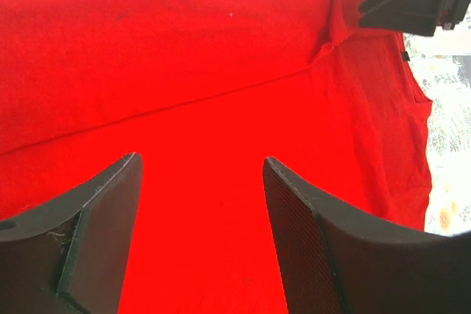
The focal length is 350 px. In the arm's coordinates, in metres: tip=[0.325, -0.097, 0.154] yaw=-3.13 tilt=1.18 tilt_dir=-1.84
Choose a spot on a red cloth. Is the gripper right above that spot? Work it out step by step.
Red cloth: at (208, 82)
Spot straight below the gripper: (101, 175)
Offset right in the picture ≈ 0.093 m
Offset up in the picture ≈ 0.090 m
Picture right, in the arm's axes = (cos(yaw), sin(yaw)) = (cos(-3.13), sin(-3.13)) = (-1.000, -0.012)
Picture up, in the arm's axes = (-sin(yaw), cos(yaw)) = (0.012, -1.000)
Move = offset right × picture right + offset up × picture up = 0.093 × (-1.000, -0.012) + 0.090 × (0.012, -1.000) = (-0.092, -0.091) m
Target = tip + move = (0.325, -0.097) + (-0.092, -0.091) = (0.233, -0.188) m
Distance to move = √((-0.092)² + (-0.091)²) = 0.129 m
Lined up (within 0.02 m)? 0.129 ≥ 0.02, so no
